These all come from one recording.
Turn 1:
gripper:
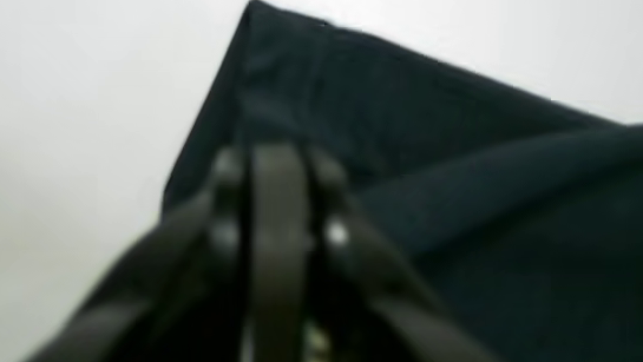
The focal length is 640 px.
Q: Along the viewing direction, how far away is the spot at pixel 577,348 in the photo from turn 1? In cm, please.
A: 17.4 centimetres
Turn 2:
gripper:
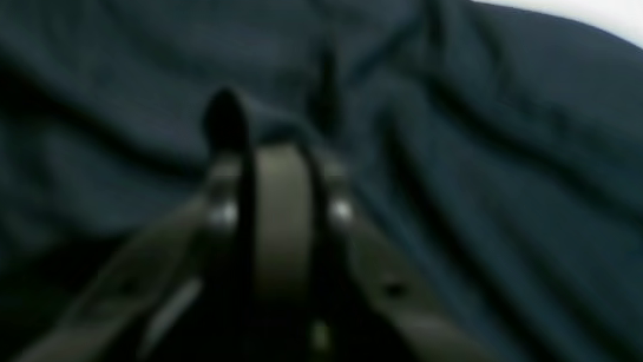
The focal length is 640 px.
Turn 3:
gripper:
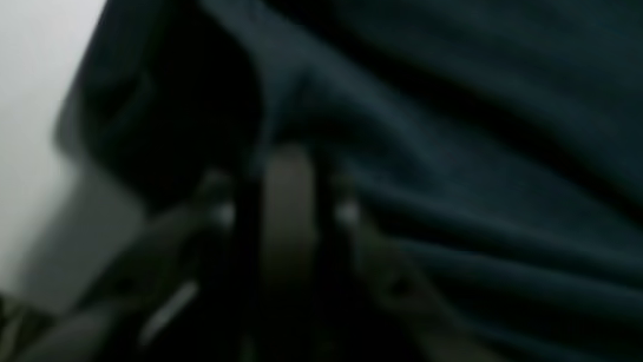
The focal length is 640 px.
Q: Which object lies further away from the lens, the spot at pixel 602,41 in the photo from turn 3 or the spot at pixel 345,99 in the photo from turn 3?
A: the spot at pixel 602,41 in the photo from turn 3
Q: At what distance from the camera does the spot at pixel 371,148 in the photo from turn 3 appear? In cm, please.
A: 18.4 centimetres
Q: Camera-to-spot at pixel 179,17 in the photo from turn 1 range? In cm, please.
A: 18.1 centimetres
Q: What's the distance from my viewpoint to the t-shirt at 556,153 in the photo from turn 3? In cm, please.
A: 21.8 centimetres
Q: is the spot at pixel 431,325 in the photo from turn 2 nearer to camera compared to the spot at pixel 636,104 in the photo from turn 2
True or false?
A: true
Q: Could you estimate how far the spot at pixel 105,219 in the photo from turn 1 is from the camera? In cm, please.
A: 17.3 centimetres
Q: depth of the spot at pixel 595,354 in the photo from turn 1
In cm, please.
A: 17.4 centimetres
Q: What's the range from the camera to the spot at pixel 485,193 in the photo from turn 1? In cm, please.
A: 17.2 centimetres
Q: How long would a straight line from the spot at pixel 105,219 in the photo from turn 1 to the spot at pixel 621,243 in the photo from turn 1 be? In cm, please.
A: 13.9 centimetres
